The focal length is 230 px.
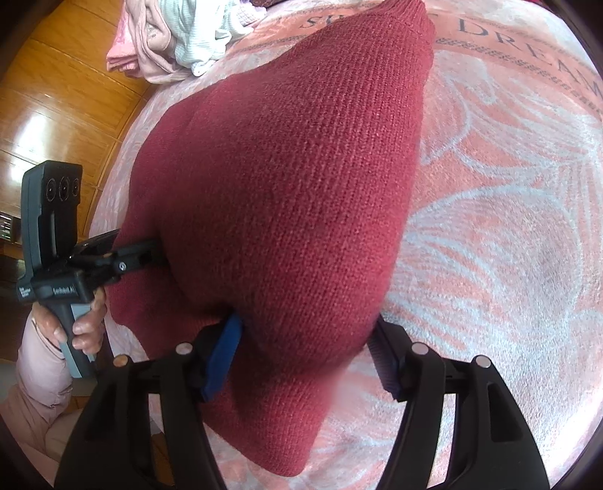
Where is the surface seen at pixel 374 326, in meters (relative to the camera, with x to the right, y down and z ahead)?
(0.031, 0.035, 0.095)

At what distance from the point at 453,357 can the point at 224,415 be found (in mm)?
134

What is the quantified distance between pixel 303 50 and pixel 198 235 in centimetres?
12.8

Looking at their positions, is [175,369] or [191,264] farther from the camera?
[191,264]

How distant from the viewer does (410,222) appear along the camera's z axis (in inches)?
4.63

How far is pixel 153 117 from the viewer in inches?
15.57

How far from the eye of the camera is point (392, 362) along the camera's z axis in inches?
2.76

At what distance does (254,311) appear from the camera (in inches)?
3.58

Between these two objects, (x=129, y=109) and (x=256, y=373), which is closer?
(x=256, y=373)

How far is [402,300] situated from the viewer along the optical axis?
111mm

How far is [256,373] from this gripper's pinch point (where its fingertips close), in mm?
46

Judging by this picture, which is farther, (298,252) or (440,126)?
(440,126)

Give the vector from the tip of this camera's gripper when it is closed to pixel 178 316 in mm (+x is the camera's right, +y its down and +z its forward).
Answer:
(-89, 12, 12)

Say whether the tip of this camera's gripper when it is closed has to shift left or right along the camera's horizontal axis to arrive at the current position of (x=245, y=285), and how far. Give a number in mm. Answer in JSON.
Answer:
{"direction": "left", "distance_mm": 25}

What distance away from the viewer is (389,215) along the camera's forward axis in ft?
0.286

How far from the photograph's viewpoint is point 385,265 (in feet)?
0.294

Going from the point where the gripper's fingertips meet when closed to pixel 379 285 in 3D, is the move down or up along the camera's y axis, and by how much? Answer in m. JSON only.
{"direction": "up", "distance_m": 0.021}

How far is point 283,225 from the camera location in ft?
0.274

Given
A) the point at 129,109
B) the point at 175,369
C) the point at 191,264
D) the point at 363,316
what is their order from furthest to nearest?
1. the point at 129,109
2. the point at 191,264
3. the point at 363,316
4. the point at 175,369

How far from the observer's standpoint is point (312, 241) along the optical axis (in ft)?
0.269

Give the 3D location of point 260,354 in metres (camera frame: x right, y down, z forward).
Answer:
(-0.020, 0.050, 0.098)

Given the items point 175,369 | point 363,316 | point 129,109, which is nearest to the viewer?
point 175,369

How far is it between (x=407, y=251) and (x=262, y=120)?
100mm

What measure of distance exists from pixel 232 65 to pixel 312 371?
1.343ft

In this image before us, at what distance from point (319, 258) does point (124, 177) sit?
544 millimetres

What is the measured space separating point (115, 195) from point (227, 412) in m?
0.548

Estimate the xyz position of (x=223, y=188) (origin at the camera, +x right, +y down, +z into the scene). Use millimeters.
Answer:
(-37, -27, 99)
